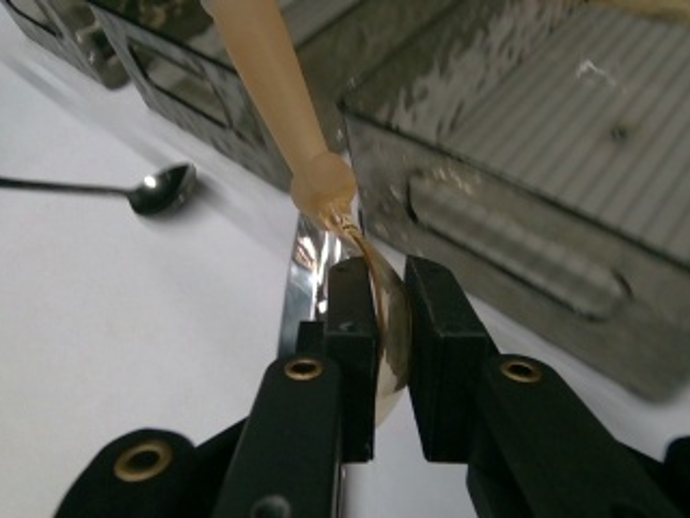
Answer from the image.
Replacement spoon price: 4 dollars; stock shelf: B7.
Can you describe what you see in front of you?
My black gripper is holding a utensil with a tan handle over a white surface, with a dark spoon to the left and see-through grey bins behind.

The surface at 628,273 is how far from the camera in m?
about 0.136 metres

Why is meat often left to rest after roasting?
Resting helps the meat keep its juices when it is cut.

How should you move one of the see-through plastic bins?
Grip its rim firmly, keep it level

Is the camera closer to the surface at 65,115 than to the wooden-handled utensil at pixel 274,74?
no

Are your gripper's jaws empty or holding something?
Holding something

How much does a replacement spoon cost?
A replacement spoon costs 4 dollars.

